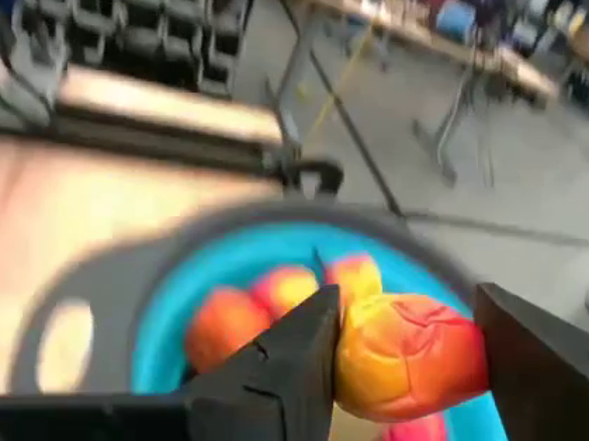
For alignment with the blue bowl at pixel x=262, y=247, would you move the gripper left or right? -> Left
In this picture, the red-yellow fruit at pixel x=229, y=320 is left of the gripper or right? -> Left
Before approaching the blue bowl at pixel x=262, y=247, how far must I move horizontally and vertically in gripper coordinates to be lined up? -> Left: 0.063 m; down: 0.039 m
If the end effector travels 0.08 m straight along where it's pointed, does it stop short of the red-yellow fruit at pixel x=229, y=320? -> No
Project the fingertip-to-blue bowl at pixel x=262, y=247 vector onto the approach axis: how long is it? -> 0.120 m
